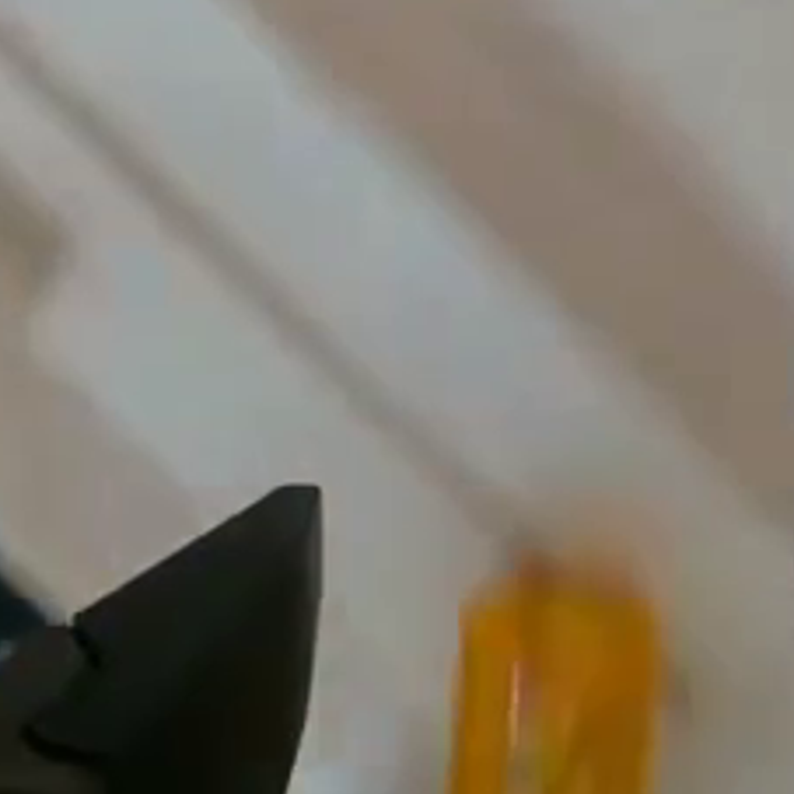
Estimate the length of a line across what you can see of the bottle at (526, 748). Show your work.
Real size ≈ 4.0 cm
Endpoints: (451, 743), (657, 759)
Apparent size = sqrt((657 - 451)^2 + (759 - 743)^2) = 207 px
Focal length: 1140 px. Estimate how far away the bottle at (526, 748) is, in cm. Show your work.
Depth = focal length * real size / apparent size = 1140 * 4.0 / 207 = 22.0 cm
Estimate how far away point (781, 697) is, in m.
0.230
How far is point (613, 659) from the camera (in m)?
0.222
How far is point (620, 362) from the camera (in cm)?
21.3
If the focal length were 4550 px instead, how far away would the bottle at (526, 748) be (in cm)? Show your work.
Depth = focal length * real size / apparent size = 4550 * 4.0 / 207 = 87.9 cm
